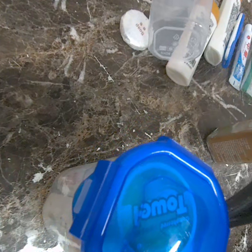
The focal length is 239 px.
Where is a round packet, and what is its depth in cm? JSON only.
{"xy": [133, 28], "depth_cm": 28.9}
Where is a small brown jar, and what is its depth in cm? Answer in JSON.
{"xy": [242, 141], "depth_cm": 29.8}
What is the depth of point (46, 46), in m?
0.24
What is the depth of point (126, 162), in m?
0.11
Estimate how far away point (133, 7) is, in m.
0.31
